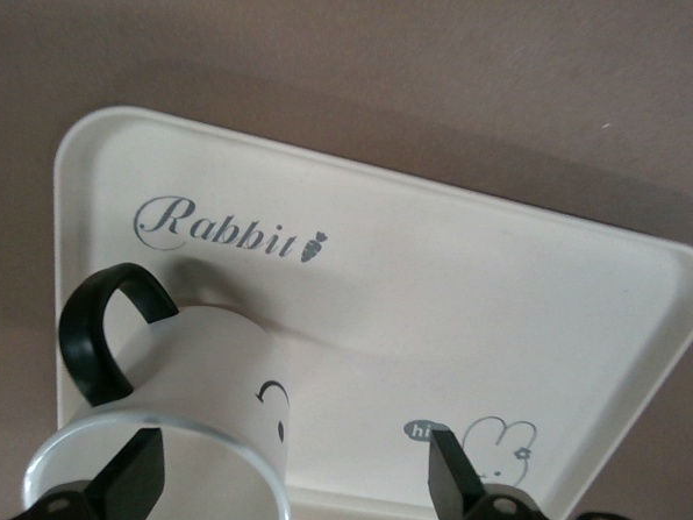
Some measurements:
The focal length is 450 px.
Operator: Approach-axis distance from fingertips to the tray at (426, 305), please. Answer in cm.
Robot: 6.3
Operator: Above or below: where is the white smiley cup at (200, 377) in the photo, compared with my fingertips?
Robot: Above.
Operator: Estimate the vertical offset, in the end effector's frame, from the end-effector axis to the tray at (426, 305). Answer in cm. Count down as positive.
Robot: -4.6
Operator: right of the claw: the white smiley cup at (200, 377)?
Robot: No.
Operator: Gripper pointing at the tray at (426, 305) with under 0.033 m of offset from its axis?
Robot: No.
